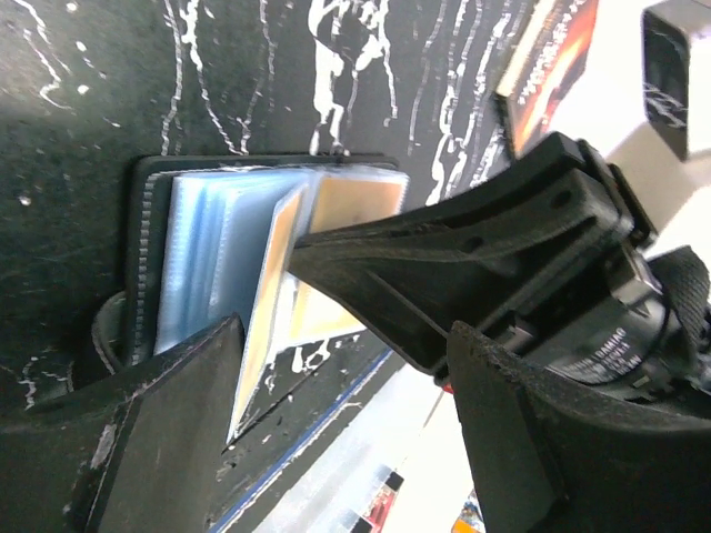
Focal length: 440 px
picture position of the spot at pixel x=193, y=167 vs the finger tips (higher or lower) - higher
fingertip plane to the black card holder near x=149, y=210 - 15 mm
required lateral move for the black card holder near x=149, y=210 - left
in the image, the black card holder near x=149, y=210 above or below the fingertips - above
